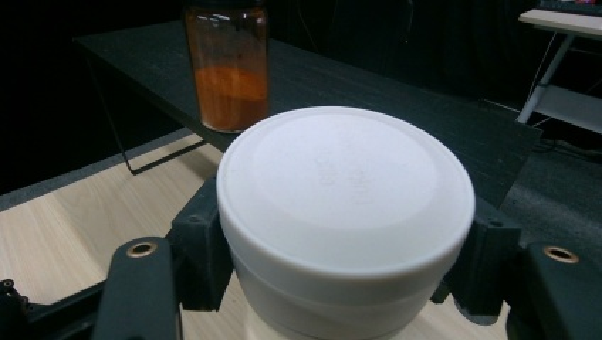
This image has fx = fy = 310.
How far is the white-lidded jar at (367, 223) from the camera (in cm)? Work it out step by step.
Real span: about 5.4 cm
Opposite edges: (222, 223), (472, 223)
Span in the image = 472 - 222 = 250 px
Distance from the camera = focal length * real span / span in the image = 310 * 5.4 / 250 = 6.7 cm
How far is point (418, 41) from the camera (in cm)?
188.1
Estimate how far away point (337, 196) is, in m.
0.069
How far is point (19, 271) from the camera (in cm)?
36.2
